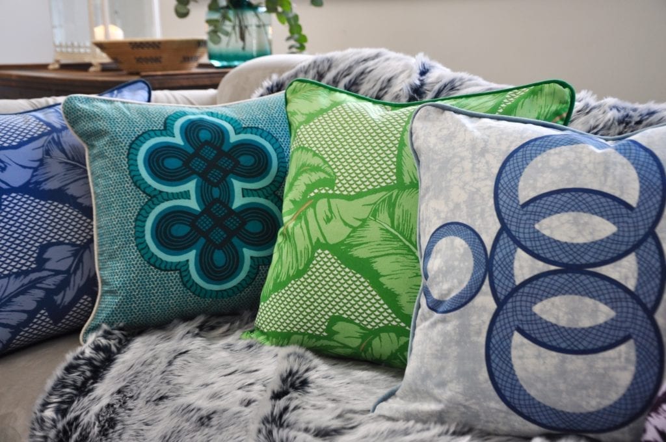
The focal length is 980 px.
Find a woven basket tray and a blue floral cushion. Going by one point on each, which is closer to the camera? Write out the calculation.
Woven basket tray: pixel (154, 53), depth ≈ 264.0 cm
Blue floral cushion: pixel (183, 203), depth ≈ 172.2 cm
Depths: 172.2 < 264.0
Closer to the camera: blue floral cushion
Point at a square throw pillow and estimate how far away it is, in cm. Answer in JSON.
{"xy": [360, 218], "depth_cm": 159.3}
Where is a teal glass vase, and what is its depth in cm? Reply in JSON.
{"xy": [240, 35], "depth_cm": 265.2}
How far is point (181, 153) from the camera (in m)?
1.735
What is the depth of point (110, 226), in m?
1.717
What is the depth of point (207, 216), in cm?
172.7
